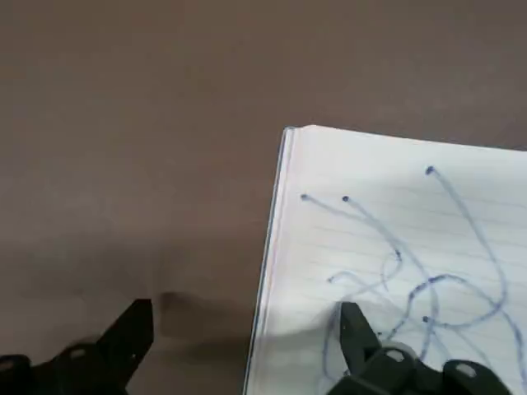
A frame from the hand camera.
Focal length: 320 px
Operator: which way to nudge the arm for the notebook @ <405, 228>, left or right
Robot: right
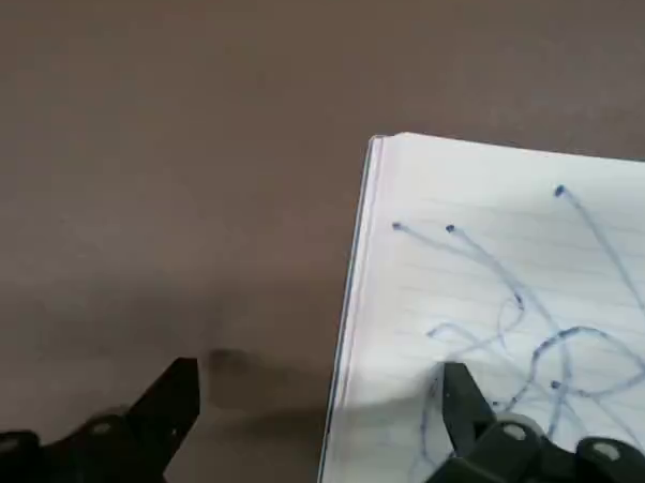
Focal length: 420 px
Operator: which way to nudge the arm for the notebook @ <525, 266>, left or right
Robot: right
